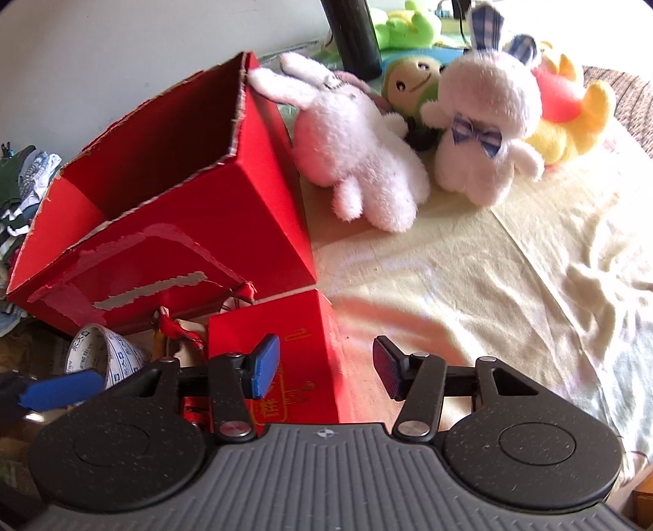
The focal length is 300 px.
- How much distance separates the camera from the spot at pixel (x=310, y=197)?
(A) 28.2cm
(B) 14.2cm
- (A) 28.2cm
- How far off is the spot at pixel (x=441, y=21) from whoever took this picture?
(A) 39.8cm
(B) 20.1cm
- (A) 39.8cm
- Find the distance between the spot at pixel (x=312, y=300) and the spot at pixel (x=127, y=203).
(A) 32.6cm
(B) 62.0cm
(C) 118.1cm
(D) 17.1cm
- (A) 32.6cm
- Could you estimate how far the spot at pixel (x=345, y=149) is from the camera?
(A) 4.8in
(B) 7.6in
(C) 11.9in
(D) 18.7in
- (B) 7.6in
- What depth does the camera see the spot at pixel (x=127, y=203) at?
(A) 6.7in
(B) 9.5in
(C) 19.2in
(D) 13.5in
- (D) 13.5in
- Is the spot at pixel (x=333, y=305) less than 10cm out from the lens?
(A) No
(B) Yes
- (A) No
